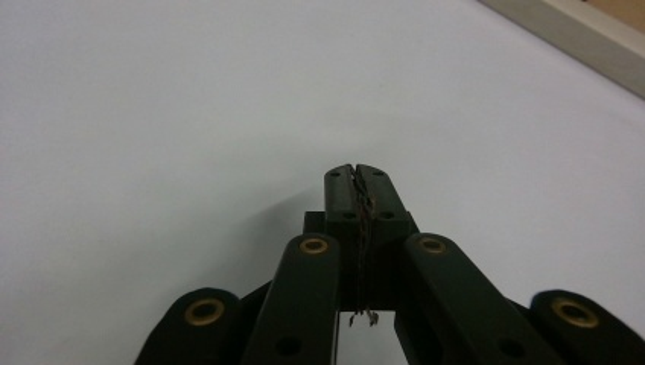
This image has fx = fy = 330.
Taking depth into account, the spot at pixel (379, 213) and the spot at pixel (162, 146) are 4 in apart.
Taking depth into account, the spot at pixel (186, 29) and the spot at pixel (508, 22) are 8 in apart.
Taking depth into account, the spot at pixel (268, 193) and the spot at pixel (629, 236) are 6 in apart.
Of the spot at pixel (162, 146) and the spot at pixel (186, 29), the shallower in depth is the spot at pixel (162, 146).
